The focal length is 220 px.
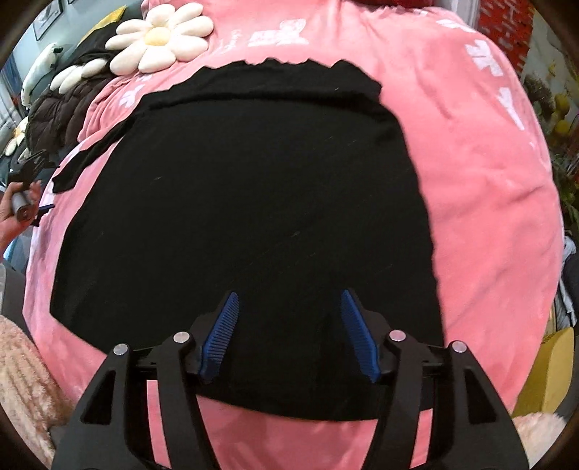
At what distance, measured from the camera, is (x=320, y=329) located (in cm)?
14.0

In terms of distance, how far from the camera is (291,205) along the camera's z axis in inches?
6.99

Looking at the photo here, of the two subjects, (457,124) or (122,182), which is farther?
(457,124)

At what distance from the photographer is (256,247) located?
0.165m

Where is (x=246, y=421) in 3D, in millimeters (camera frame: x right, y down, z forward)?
(-32, 139, 122)

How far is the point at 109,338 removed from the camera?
0.140 meters

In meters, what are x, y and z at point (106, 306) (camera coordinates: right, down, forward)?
(-0.173, 0.067, 0.151)

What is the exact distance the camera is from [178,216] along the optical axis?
18.0 centimetres

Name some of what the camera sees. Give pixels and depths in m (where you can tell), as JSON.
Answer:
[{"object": "dark brown quilted jacket", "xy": [58, 109]}, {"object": "cream daisy-shaped cushion", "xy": [159, 40]}, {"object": "black knit garment", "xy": [235, 203], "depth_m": 0.181}]

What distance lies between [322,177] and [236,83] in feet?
0.817

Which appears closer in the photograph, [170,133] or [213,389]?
[213,389]

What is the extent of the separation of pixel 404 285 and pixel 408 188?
9.0 centimetres

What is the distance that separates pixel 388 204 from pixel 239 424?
0.703 feet

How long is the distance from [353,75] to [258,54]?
1.136 ft

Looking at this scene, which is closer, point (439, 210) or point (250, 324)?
point (250, 324)

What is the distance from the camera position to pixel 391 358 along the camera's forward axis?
65 millimetres

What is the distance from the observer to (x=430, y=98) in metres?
0.335

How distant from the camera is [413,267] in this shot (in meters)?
0.151
